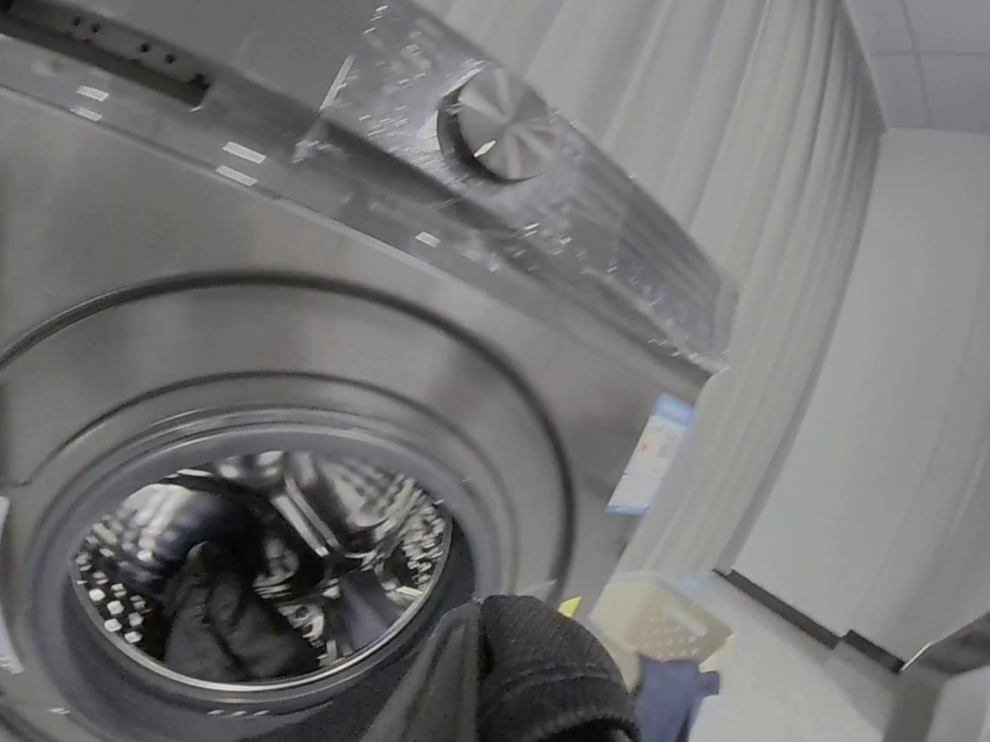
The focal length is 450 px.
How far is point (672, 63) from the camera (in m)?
0.932
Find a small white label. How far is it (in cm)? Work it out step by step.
Location: (666, 431)
Edge pixels: (623, 514), (680, 400)
Span in pixels = sqrt((680 - 623)^2 + (514 - 400)^2) = 127 px
Actual span ≈ 11.3 cm
Distance from the camera = focal length * actual span / span in pixels = 450 * 11.3 / 127 = 40.0 cm
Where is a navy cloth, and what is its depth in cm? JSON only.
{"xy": [671, 692], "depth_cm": 53.9}
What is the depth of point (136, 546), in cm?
43.1
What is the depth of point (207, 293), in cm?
17.8
